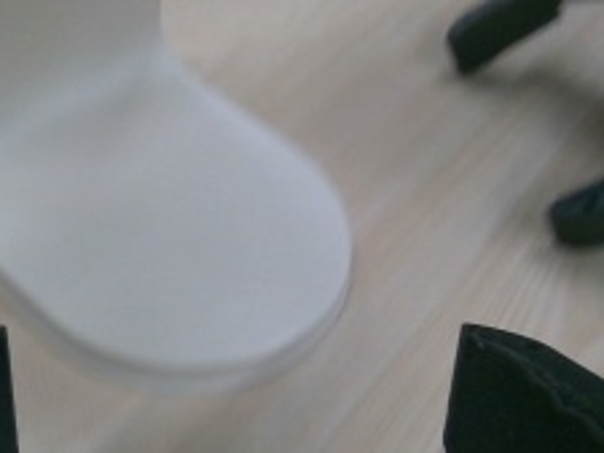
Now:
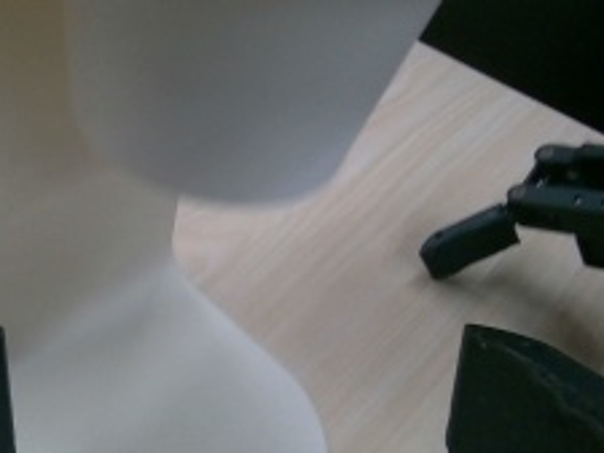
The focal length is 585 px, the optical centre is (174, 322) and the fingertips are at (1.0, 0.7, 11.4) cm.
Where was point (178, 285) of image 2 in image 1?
[174, 73]
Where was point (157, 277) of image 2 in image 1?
[146, 63]
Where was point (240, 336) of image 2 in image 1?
[247, 118]
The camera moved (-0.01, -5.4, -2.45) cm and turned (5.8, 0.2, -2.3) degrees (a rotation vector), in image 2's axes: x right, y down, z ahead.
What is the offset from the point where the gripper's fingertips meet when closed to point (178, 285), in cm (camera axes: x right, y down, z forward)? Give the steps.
Same point in image 1: (174, 73)
Lens distortion: small
Without the rotation = (174, 73) rotated by (-5.8, -0.2, 2.3) degrees = (180, 140)
Disparity in y = 140 - 285 = -145 px
Pixels from centre = 140 - 322 = -182 px
Depth = (focal length · move down - pixels from centre · move ahead) / disparity = (585 · (-5.4) - (-182) · (-2.45)) / (-145) = (-3159 - 445.9) / (-145) = -3604.9 / (-145) = 24.9 cm
Right of the camera = (x - centre x) · depth / focal length = (178 - 174) · 24.9 / 585 = 0.2 cm
Down from the camera = (y - centre y) · depth / focal length = (285 - 322) · 24.9 / 585 = -1.6 cm
From the fingertips = (right, down, depth) - fingertips = (0.2, -1.6, 24.9) - (1.0, 0.7, 11.4) = (-0.8, -2.3, 13.5) cm
Would the fingertips close on that exact spot? no
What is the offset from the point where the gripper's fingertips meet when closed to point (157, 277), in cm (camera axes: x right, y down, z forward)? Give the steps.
Same point in image 1: (146, 63)
Lens distortion: small
Without the rotation = (146, 63) rotated by (-5.8, -0.2, 2.3) degrees = (154, 130)
Disparity in y = 130 - 277 = -147 px
Pixels from centre = 130 - 322 = -192 px
Depth = (focal length · move down - pixels from centre · move ahead) / disparity = (585 · (-5.4) - (-192) · (-2.45)) / (-147) = (-3159 - 470.4) / (-147) = -3629.4 / (-147) = 24.7 cm
Right of the camera = (x - centre x) · depth / focal length = (157 - 174) · 24.7 / 585 = -0.7 cm
Down from the camera = (y - centre y) · depth / focal length = (277 - 322) · 24.7 / 585 = -1.9 cm
From the fingertips = (right, down, depth) - fingertips = (-0.7, -1.9, 24.7) - (1.0, 0.7, 11.4) = (-1.7, -2.6, 13.3) cm
Would the fingertips close on that exact spot? no
